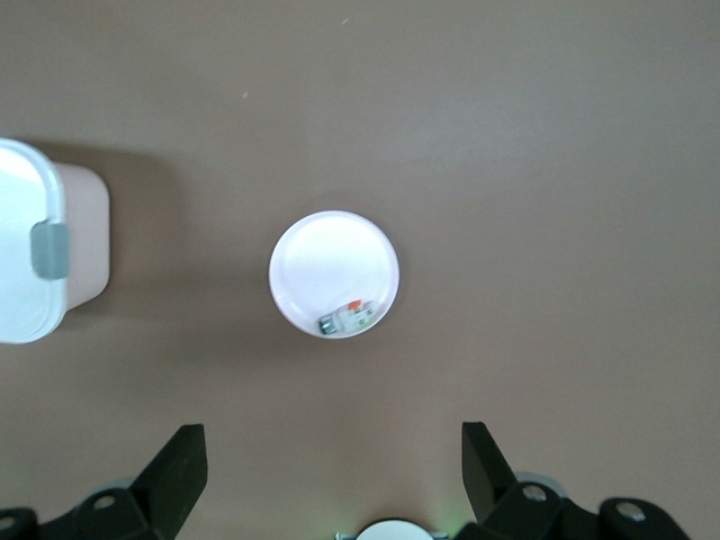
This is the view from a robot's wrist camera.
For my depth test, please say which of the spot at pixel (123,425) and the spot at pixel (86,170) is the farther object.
spot at pixel (123,425)
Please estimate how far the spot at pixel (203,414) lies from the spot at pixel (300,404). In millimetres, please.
160
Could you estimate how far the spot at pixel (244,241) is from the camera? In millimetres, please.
639
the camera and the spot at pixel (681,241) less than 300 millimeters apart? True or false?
False
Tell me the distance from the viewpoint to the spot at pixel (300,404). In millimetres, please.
680
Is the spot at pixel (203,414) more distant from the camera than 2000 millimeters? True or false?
False
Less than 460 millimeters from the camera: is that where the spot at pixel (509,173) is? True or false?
False
